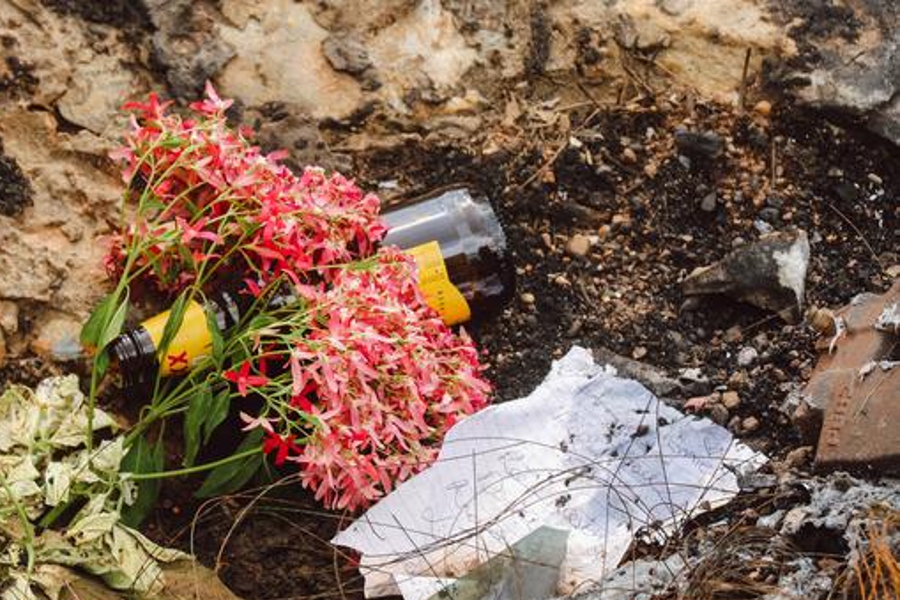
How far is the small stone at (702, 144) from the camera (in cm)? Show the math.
Opposite edges: (674, 142), (725, 147)
Real size ≈ 12.3 cm
Size in pixels = √((725 − 674)² + (147 − 142)²) = 51 px
Focal length ≈ 1380 px
Distance from the camera = focal length × real size ÷ size in pixels = 1380 × 12.3 ÷ 51 = 332.8 cm
